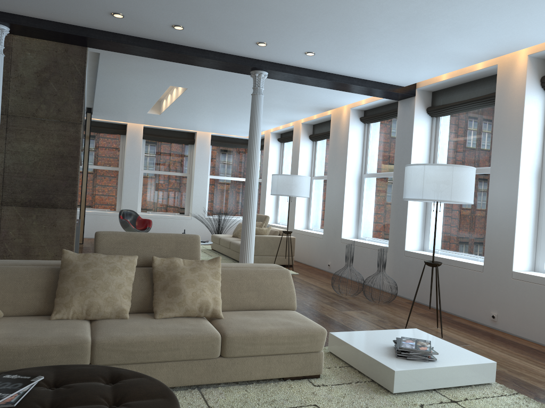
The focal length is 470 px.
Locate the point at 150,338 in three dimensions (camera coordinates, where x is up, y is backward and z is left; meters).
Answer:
(-0.82, -2.89, 0.75)

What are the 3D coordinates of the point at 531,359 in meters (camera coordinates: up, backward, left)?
(-1.39, -4.19, -2.30)

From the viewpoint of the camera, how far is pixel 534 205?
5.16 metres

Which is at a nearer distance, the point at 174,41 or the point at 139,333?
the point at 139,333

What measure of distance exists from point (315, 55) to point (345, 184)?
10.8ft

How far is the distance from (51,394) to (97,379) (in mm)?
227

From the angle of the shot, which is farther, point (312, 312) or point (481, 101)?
point (481, 101)

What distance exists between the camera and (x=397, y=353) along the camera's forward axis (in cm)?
341

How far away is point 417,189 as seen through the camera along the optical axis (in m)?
4.72

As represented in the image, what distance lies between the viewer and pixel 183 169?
13.1 metres

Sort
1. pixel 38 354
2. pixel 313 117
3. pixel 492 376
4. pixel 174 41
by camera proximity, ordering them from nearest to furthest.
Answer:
pixel 38 354 < pixel 492 376 < pixel 174 41 < pixel 313 117

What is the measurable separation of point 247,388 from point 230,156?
35.8 feet

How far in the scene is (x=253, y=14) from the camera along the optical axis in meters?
4.45

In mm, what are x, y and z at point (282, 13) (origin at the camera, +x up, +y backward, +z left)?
(1770, -4378, -91)

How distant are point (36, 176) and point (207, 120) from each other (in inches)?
230

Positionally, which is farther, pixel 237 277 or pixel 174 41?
pixel 174 41

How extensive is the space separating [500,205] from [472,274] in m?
0.89

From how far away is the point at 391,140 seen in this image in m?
7.83

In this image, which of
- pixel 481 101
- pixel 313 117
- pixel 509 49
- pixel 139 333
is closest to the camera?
pixel 139 333

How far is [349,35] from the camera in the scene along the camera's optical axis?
483 centimetres

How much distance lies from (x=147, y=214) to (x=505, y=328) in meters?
9.51

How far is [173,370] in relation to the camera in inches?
116

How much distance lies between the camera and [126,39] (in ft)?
17.3
